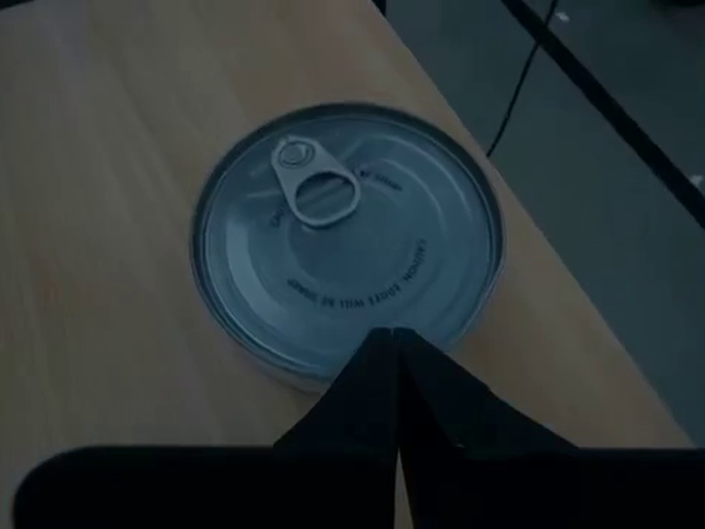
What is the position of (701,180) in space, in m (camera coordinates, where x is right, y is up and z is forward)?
(1.013, 0.245, 1.385)

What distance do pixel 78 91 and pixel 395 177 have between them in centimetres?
14.6

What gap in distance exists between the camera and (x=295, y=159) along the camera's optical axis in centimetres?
13.3

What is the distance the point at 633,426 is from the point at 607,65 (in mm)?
1776

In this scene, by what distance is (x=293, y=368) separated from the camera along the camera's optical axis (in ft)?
0.390

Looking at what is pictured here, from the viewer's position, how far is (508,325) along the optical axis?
156 mm

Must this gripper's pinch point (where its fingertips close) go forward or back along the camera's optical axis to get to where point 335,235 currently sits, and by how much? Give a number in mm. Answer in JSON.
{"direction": "forward", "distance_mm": 19}

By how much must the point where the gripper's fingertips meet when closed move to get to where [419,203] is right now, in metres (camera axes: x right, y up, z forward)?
(0.009, 0.036, 0.020)

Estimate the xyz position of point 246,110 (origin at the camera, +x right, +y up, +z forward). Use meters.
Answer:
(-0.043, 0.062, 0.191)

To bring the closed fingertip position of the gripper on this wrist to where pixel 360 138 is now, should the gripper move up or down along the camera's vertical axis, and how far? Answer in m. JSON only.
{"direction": "up", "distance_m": 0.055}

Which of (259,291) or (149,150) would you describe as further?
(149,150)

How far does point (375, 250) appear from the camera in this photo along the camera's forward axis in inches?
4.96

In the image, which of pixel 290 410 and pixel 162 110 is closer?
pixel 290 410

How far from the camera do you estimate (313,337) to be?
4.78 inches

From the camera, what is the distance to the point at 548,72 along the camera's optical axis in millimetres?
1564

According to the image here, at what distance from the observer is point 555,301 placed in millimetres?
160

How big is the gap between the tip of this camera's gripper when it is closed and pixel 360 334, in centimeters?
1.3

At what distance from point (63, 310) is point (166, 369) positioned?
1.64 inches

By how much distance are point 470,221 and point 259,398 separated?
0.081 meters

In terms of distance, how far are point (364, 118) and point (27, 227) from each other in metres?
0.127

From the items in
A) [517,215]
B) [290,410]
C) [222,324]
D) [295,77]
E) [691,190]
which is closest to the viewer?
[222,324]

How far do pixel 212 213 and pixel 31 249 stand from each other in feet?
0.260

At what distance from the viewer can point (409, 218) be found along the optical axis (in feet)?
0.422

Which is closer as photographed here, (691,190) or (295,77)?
(295,77)

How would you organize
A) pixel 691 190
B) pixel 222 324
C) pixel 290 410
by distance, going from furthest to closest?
1. pixel 691 190
2. pixel 290 410
3. pixel 222 324

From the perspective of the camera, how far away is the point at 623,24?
1.668 metres

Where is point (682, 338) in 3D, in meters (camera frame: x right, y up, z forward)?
(0.812, -0.183, 1.171)
